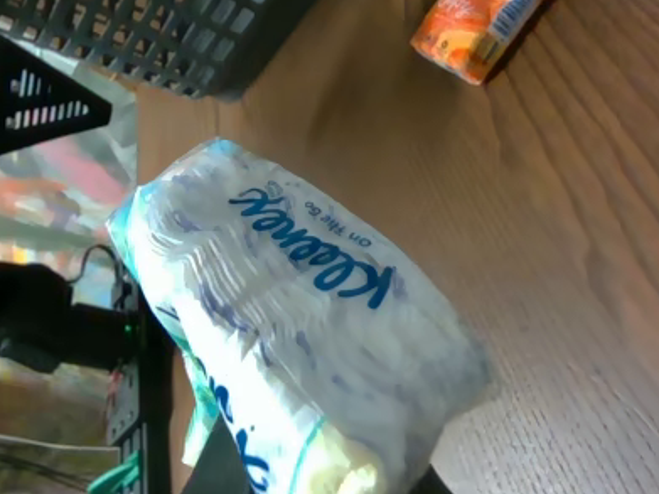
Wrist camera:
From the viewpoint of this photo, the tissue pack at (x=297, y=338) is 7.6 cm away.
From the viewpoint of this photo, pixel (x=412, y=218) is 34.6 cm away.
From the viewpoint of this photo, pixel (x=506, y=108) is 31.4 cm away.
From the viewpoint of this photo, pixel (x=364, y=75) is 42.7 cm away.
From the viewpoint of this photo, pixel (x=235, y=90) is 57.8 cm away.
